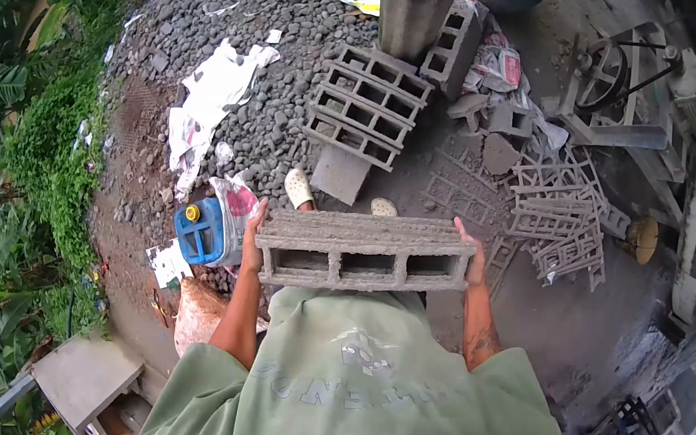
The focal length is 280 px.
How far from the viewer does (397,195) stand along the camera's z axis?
124.3 centimetres

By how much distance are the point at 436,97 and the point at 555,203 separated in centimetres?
66.8

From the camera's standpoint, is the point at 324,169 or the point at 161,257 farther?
the point at 161,257

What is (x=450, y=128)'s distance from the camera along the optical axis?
1.118m

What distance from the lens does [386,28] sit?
33.25 inches

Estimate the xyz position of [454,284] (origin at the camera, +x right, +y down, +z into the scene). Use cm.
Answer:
(19.6, 12.2, 46.9)

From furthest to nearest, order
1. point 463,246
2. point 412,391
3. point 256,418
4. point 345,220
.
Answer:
point 345,220 > point 463,246 > point 412,391 > point 256,418

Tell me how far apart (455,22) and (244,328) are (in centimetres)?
124.8

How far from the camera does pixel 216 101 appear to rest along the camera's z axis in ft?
4.223

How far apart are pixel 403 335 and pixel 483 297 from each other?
0.643 ft

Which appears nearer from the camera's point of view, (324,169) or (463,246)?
(463,246)

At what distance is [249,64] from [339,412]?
60.92 inches

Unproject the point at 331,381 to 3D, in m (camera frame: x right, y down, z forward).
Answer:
(-0.014, 0.158, 0.232)

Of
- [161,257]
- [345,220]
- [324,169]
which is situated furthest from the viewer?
[161,257]

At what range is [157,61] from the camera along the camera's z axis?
4.493 ft

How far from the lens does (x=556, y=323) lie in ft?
4.056

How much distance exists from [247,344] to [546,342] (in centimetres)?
187.0

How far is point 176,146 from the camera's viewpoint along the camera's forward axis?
134.8 centimetres

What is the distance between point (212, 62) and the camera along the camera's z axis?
1279 millimetres

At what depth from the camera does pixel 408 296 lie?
0.595 meters

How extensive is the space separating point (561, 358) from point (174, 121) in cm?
295.3

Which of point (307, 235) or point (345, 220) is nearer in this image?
point (307, 235)

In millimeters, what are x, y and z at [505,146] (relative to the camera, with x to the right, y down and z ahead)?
(674, -298, 1016)
